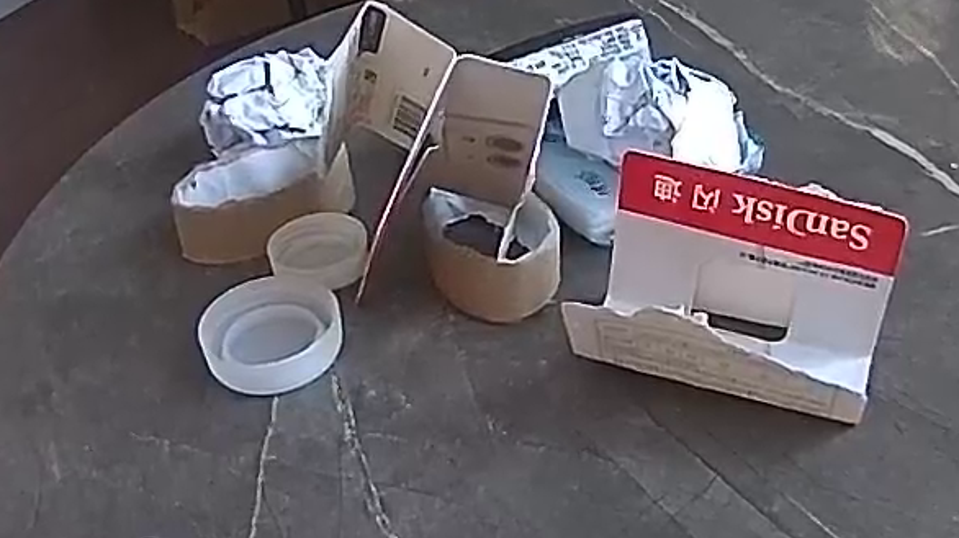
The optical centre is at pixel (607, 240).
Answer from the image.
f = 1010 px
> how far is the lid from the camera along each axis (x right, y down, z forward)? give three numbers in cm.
(-9.5, 2.4, 27.0)
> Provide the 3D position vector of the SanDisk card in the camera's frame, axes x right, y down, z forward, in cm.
(3.6, 0.9, 26.3)
